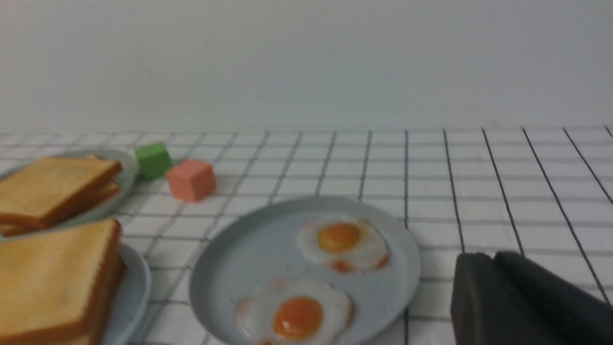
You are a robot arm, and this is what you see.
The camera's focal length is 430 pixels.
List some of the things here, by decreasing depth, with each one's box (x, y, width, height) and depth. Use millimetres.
- green block: [135, 142, 38, 39]; 523 mm
- gray plate: [0, 149, 138, 80]; 512 mm
- toasted bread slice: [0, 155, 120, 83]; 489 mm
- red block: [166, 160, 50, 42]; 467 mm
- toasted bread slice: [0, 158, 121, 71]; 460 mm
- gray plate: [190, 197, 230, 148]; 398 mm
- fried egg: [296, 219, 93, 54]; 377 mm
- toasted bread slice: [55, 254, 70, 91]; 358 mm
- gray plate: [102, 243, 49, 102]; 353 mm
- toasted bread slice: [0, 219, 121, 126]; 328 mm
- fried egg: [235, 278, 118, 67]; 319 mm

